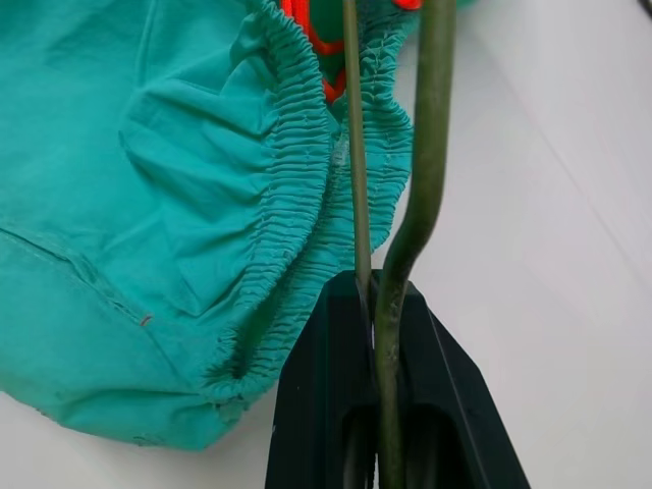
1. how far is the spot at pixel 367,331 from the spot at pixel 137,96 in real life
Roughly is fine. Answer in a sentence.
That's roughly 13 cm.
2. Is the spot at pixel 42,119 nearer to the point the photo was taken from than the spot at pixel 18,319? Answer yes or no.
no
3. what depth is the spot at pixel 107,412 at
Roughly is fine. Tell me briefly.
12 cm.
